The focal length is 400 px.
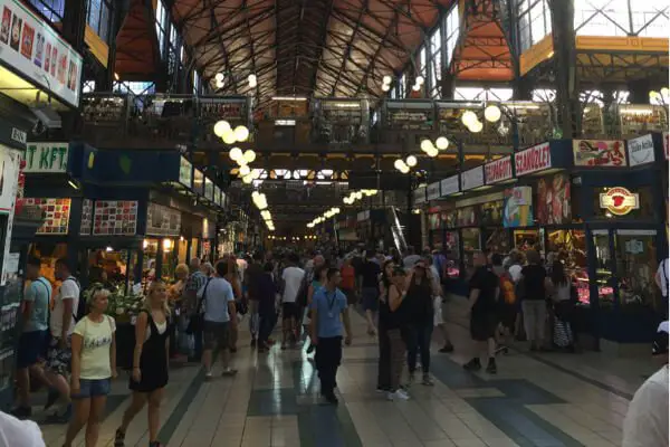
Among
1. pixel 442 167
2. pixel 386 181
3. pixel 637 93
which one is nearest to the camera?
pixel 386 181

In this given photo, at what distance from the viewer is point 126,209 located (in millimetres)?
8578

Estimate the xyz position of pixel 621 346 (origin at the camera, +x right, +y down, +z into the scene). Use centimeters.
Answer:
(499, 215, 704)

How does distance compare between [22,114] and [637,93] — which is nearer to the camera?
[22,114]

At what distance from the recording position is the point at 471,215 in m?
13.3

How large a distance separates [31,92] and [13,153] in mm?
735

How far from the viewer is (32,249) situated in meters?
7.71

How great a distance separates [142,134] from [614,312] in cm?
1539

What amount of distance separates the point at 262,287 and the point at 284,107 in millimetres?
12863

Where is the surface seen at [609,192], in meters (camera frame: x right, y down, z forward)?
(5.37, -0.60, 7.90)

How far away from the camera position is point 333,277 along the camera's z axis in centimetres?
525

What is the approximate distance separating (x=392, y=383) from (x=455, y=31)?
25.5 m

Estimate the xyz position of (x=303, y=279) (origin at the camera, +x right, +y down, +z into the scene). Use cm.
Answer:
(-64, 113, 811)

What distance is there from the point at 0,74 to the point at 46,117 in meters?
1.09

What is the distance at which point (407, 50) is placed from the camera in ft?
99.0

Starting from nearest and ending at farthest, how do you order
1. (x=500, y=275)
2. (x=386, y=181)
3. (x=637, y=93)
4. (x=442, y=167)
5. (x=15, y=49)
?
(x=15, y=49)
(x=500, y=275)
(x=386, y=181)
(x=442, y=167)
(x=637, y=93)

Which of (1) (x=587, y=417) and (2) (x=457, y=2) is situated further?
(2) (x=457, y=2)

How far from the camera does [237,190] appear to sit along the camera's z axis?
25719 millimetres

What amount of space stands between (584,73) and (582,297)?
19.8 meters

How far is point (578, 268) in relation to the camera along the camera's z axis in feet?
29.0

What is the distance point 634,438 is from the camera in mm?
1443

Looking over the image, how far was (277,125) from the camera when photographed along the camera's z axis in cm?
1631
